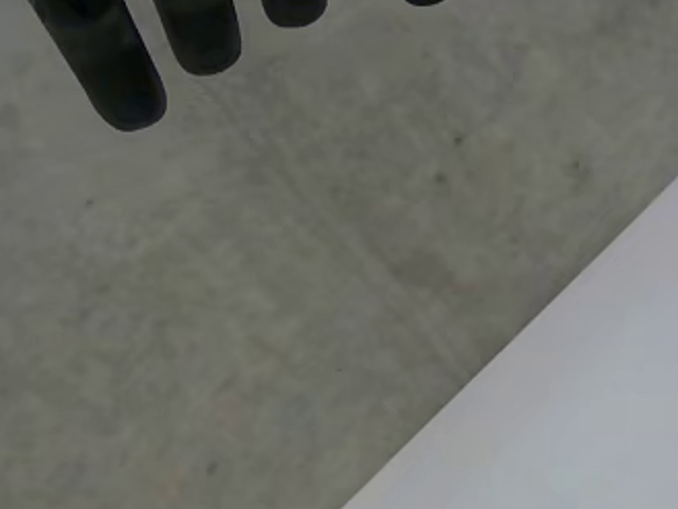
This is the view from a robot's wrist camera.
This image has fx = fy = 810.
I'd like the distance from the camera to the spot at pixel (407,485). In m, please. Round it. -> 0.60 metres
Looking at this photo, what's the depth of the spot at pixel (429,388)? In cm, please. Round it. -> 70 centimetres
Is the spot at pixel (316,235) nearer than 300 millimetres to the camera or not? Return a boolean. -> false
